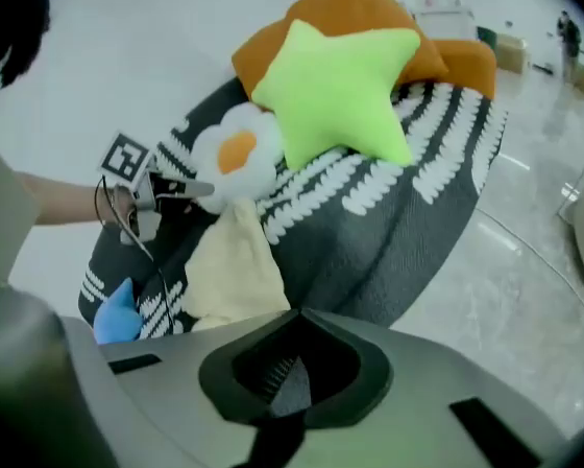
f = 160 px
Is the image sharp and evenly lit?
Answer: It is brightly lit but somewhat soft and hazy, with dark areas near the lower left corner.
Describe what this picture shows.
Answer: A wide-angle view over a robot or gripper body shows a sofa-like seat draped with a dark and white patterned blanket, with colorful plush cushions and a cream cloth on it, and an arm with a gripper reaching in from the left.
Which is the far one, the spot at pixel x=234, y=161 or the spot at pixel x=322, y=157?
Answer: The spot at pixel x=234, y=161.
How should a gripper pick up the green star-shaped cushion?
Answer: Pinch one of its soft points firmly and lift, since it looks plush and should squash safely.
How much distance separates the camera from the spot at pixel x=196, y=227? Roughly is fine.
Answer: 19 inches.
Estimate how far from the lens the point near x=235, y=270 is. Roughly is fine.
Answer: 10 inches.
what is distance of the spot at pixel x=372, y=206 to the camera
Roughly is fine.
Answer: 8 inches.
